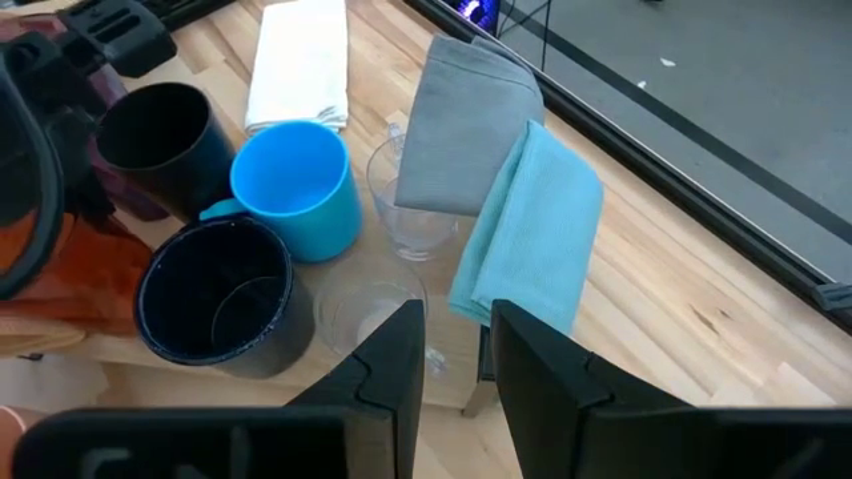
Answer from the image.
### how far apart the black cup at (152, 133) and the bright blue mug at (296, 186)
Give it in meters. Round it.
0.11 m

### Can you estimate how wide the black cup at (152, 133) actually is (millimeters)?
71 mm

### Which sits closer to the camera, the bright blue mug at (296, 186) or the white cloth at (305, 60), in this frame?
The bright blue mug

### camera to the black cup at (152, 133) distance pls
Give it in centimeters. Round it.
32 cm

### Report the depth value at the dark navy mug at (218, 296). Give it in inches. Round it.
14 in

